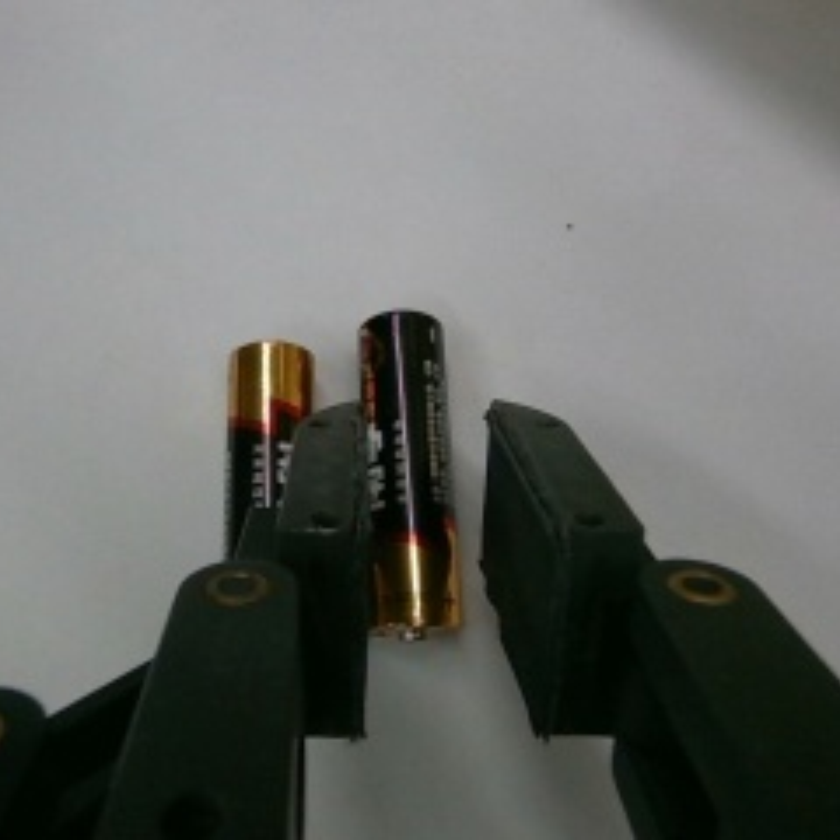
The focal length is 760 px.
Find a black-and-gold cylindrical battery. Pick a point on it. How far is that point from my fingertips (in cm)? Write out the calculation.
Where the fingertips would meet: pixel (422, 463), depth ≈ 11.2 cm
Black-and-gold cylindrical battery: pixel (404, 358), depth ≈ 9.8 cm
Ahead = object depth - fingertip depth = 9.8 - 11.2 = -1.4 cm
Right of the fingertips ≈ -0.3 cm
Down from the fingertips ≈ -1.4 cm
Total distance = √(ahead² + right² + down²) = √((-1.4)² + (-0.3)² + (-1.4)²) = 2.0 cm
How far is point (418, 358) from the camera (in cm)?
9.8
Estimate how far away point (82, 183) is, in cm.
15.0
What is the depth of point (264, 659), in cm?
6.1
